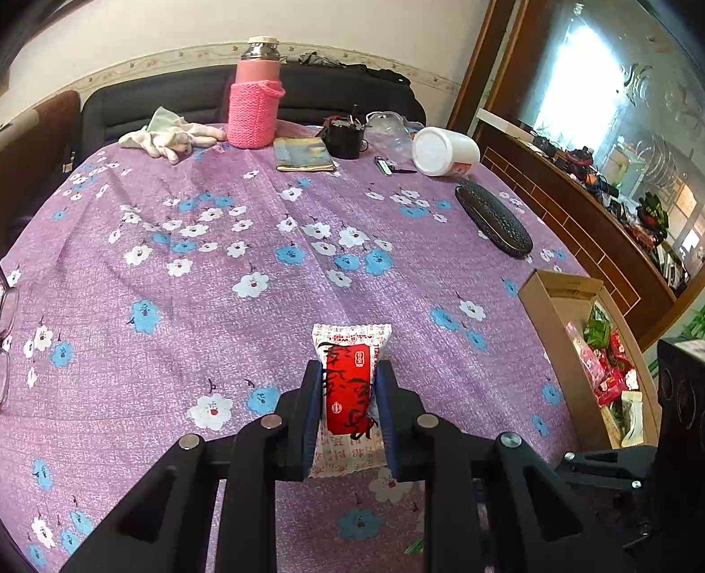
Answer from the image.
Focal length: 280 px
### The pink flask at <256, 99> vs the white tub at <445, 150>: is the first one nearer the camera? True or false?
True.

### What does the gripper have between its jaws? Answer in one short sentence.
It is holding a small red and white wrapped packet.

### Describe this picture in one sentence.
A black gripper holds a small packet over a table with a flowery cloth, where a pink flask, a white tub, a dark oblong case and an open box of colourful packets are also set out.

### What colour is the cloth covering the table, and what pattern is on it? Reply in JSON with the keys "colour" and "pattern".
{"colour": "purple", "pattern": "flowers"}

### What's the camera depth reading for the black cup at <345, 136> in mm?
383 millimeters.

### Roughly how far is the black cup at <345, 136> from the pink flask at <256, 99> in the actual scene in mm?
151 millimeters.

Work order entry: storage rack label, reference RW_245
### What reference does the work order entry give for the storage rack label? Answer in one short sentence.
The reference given is RW_245.

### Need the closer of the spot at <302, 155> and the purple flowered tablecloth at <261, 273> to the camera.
The purple flowered tablecloth.

